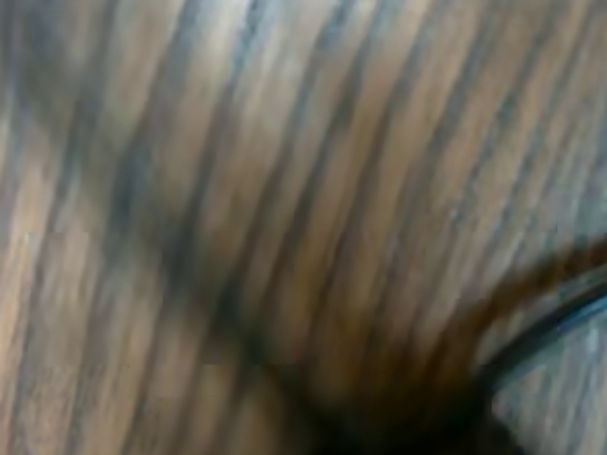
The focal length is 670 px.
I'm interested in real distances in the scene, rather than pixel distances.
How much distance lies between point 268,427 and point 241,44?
0.054 metres

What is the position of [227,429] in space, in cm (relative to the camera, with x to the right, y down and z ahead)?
(-1.1, 2.9, 10.2)

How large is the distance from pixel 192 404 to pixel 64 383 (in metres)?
0.019

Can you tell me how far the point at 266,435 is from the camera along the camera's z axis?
0.101 metres

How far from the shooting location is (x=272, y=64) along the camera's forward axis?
0.088 m

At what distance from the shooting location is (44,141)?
0.318ft

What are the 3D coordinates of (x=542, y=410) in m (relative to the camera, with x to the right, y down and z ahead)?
(0.034, 0.026, 0.092)

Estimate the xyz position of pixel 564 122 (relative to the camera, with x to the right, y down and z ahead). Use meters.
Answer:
(0.034, -0.014, 0.082)

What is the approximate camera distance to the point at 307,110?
0.291ft

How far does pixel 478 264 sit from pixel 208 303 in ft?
0.124

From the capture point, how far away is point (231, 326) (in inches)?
3.85

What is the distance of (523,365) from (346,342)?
0.082 feet

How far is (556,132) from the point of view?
8.3 cm

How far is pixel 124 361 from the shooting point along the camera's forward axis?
10.2 cm

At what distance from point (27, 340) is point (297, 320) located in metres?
0.039

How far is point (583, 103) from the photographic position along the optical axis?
8.1cm

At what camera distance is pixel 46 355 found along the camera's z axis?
10.4 cm

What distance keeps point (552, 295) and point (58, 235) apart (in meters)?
0.069
